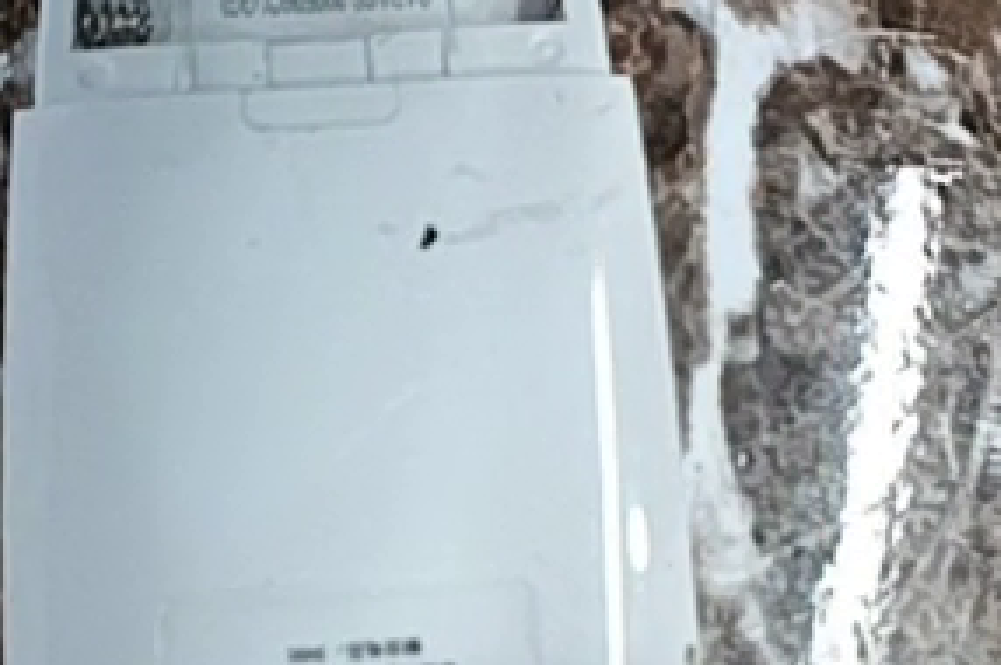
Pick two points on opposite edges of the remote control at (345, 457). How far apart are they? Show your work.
True size: about 5.3 cm
Edge pixels: (2, 471), (677, 445)
Size in the image = sqrt((677 - 2)^2 + (471 - 445)^2) = 676 px
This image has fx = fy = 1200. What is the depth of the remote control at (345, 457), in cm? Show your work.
Depth = focal length * true size / size in the image = 1200 * 5.3 / 676 = 9.4 cm
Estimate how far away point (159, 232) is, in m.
0.097
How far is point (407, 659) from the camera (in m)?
0.086
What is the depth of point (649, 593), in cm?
8.7
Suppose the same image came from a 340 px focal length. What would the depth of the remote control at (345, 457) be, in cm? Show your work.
Depth = focal length * true size / size in the image = 340 * 5.3 / 676 = 2.7 cm
